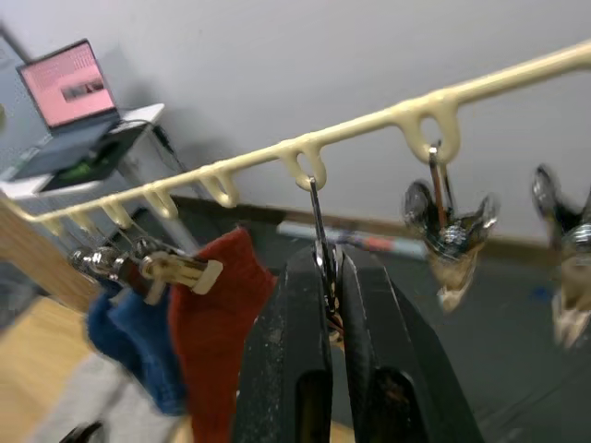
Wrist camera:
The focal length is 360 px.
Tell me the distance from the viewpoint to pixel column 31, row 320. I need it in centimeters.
53.1 cm.

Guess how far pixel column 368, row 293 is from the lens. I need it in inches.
The depth is 3.0 in.

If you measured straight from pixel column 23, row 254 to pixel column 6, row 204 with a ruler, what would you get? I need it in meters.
I get 0.063 m.

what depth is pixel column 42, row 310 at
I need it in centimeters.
Around 54.0 cm.

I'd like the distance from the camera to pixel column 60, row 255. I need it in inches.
Its depth is about 18.3 in.

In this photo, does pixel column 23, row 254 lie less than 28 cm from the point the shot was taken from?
No

